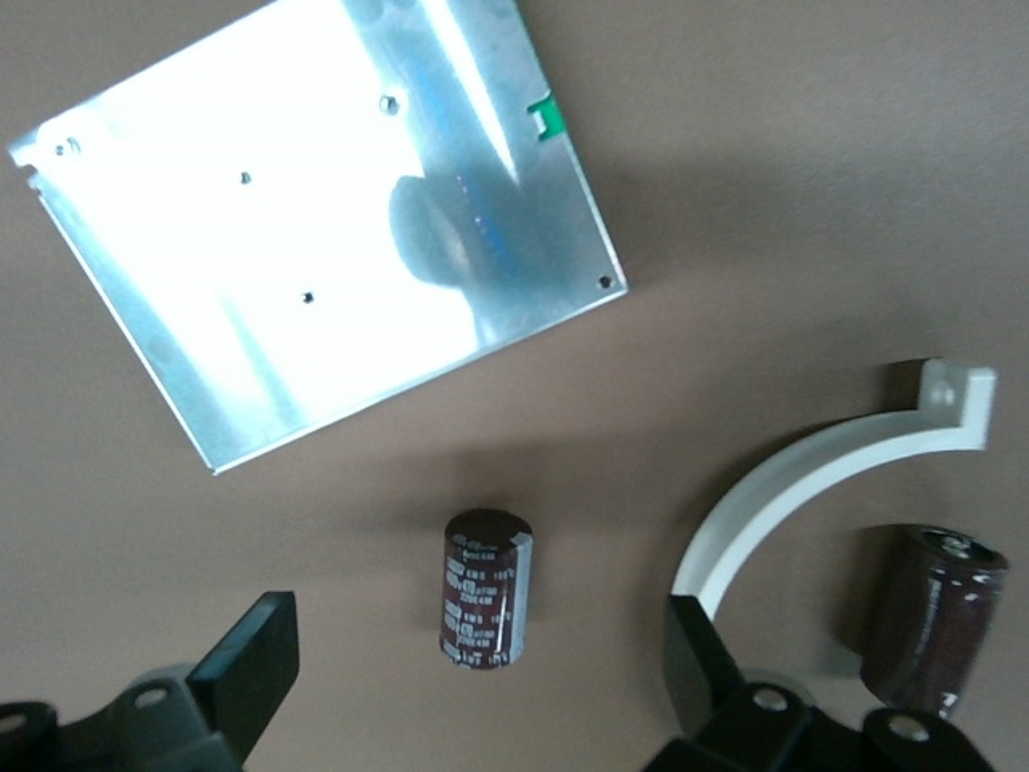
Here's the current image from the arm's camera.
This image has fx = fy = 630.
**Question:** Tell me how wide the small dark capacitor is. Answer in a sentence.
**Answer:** I'd put it at 2.8 cm.

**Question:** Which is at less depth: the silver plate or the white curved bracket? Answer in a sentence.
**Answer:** The silver plate is closest.

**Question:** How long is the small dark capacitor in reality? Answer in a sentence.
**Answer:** It comes to about 5.3 cm.

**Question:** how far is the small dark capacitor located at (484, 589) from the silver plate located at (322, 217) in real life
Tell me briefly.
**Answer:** 12.3 cm or so.

